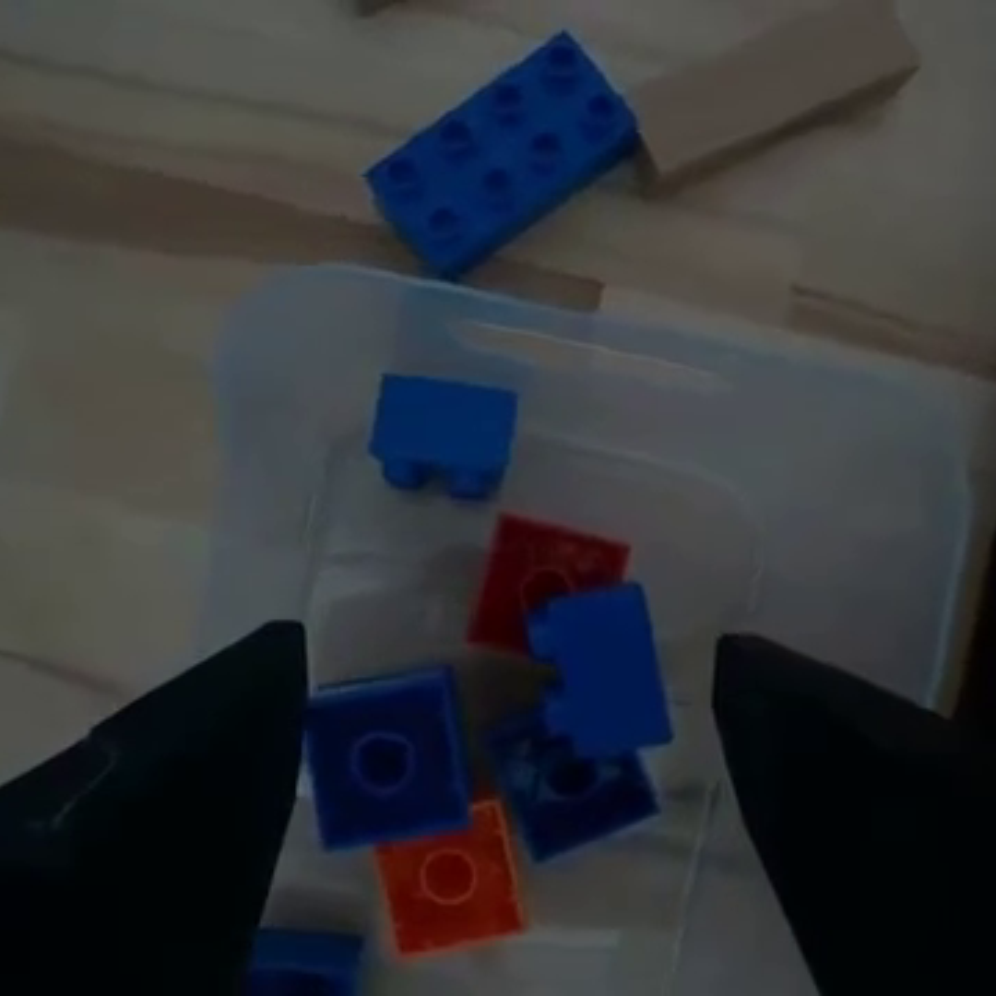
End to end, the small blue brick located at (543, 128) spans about 6.4 centimeters.
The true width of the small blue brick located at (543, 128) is 3.4 centimeters.
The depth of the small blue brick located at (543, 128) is 22.5 centimeters.
